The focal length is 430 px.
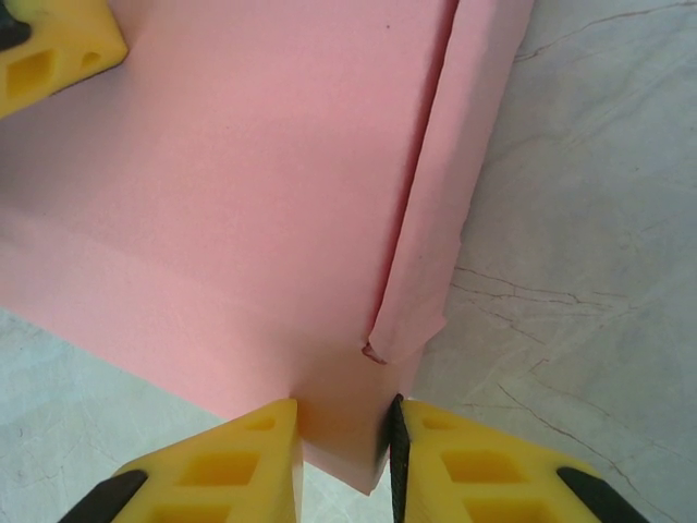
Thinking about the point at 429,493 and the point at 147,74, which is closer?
the point at 429,493

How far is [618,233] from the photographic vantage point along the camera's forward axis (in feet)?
0.292

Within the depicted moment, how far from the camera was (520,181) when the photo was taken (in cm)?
9.7

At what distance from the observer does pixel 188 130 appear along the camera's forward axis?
3.66 inches

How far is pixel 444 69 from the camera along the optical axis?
69mm

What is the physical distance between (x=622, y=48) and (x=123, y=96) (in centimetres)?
11.0

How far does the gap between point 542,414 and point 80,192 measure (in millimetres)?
131

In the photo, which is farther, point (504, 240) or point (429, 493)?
point (504, 240)

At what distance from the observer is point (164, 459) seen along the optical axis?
0.218 ft

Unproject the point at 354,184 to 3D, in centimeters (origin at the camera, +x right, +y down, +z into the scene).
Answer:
(0.2, -1.4, 7.8)

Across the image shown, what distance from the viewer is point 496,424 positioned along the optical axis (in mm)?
103

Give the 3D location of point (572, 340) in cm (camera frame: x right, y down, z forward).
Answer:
(5.1, 1.7, 9.4)

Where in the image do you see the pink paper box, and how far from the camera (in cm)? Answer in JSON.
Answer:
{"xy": [240, 185], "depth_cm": 8.9}

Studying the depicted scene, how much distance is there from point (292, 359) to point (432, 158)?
5.0cm

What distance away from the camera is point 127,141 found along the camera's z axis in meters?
0.103

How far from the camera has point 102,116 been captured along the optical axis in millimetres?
105

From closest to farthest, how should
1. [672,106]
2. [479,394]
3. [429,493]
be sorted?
[429,493], [672,106], [479,394]

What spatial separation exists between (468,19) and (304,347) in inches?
2.62
